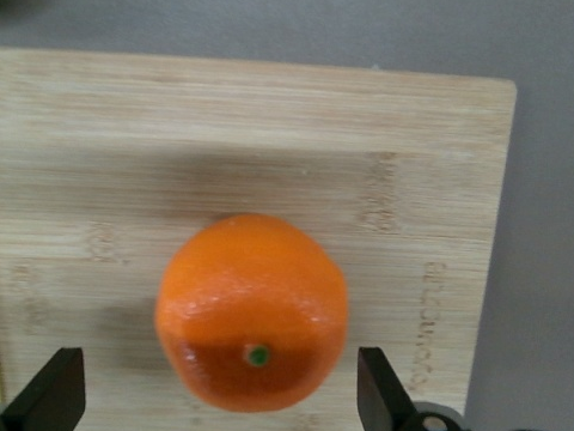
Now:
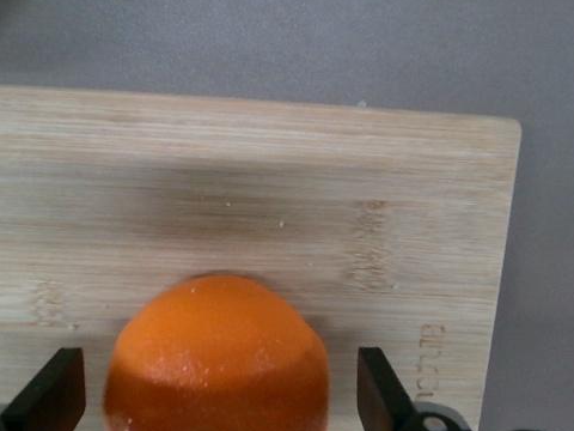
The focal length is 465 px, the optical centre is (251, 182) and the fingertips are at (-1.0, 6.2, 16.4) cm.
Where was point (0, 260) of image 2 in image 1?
[60, 203]
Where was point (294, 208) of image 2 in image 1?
[316, 159]
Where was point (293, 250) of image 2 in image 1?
[314, 196]
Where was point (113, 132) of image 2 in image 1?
[157, 91]
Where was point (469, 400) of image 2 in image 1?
[466, 329]
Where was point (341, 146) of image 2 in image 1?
[357, 104]
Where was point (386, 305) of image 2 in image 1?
[395, 245]
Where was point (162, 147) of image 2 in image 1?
[201, 104]
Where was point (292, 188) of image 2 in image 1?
[314, 141]
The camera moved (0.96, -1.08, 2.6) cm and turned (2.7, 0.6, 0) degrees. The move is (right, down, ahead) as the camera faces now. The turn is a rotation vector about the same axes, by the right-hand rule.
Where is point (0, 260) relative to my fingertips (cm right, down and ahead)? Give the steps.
Same point in image 1: (60, 203)
Lens distortion: small
Corrected for the turn = (60, 203) rotated by (-2.7, -0.6, 0) degrees = (54, 225)
Parallax in x = 54 − 0 = 54 px
Pixels from centre = 54 − 251 = -197 px
Depth = (focal length × move right − pixels from centre × move ahead) / parallax = (465 × 0.96 − (-197) × 2.6) / 54 = (446.4 − (-512.2)) / 54 = 958.6 / 54 = 17.8 cm
Right of the camera = (x − centre x) × depth / focal length = (0 − 251) × 17.8 / 465 = -9.6 cm
Down from the camera = (y − centre y) × depth / focal length = (260 − 182) × 17.8 / 465 = 3.0 cm
Offset = (right, down, depth) − fingertips = (-9.6, 3.0, 17.8) − (-1.0, 6.2, 16.4) = (-8.6, -3.2, 1.4) cm
Between the fingers? no
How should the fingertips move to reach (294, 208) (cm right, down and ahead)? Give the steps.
Same point in image 1: (316, 159)
Lens distortion: small
Corrected for the turn = (316, 159) rotated by (-2.7, -0.6, 0) degrees = (311, 181)
Parallax in y = 181 − 208 = -27 px
Pixels from centre = 181 − 182 = -1 px
Depth = (focal length × move down − pixels from centre × move ahead) / parallax = (465 × (-1.08) − (-1) × 2.6) / (-27) = (-502.2 − (-2.6)) / (-27) = -499.6 / (-27) = 18.5 cm
Right of the camera = (x − centre x) × depth / focal length = (294 − 251) × 18.5 / 465 = 1.7 cm
Down from the camera = (y − centre y) × depth / focal length = (208 − 182) × 18.5 / 465 = 1.0 cm
Offset = (right, down, depth) − fingertips = (1.7, 1.0, 18.5) − (-1.0, 6.2, 16.4) = (2.7, -5.2, 2.1) cm
Between the fingers? no
